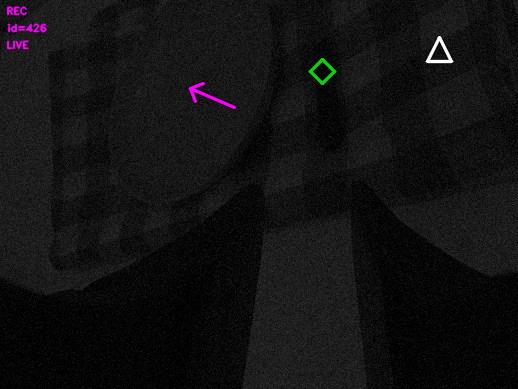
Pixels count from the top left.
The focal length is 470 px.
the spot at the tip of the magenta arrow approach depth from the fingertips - 8 in
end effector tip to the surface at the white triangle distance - 6 in
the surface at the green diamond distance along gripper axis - 6 in
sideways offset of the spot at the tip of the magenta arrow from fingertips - 4 in to the left
